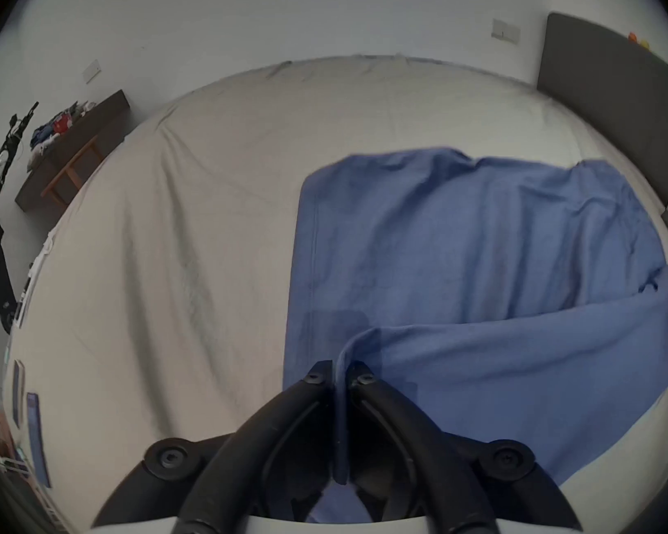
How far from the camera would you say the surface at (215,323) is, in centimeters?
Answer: It's about 16.5 cm away.
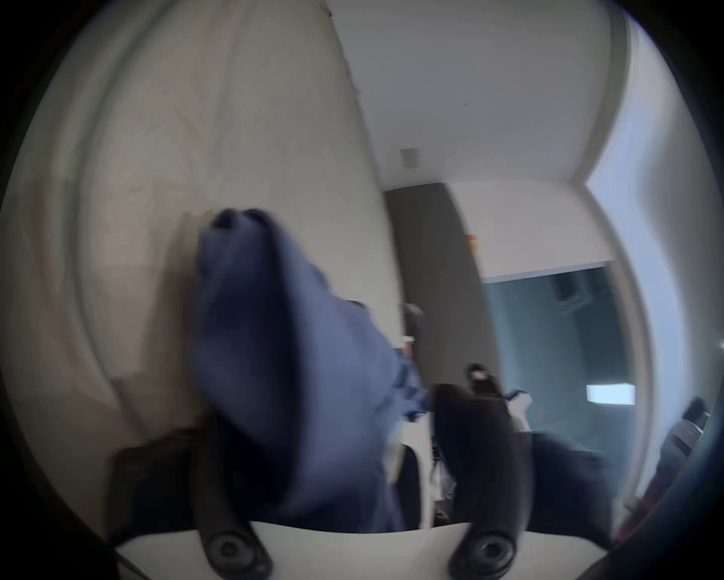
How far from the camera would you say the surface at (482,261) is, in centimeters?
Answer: It's about 119.2 cm away.
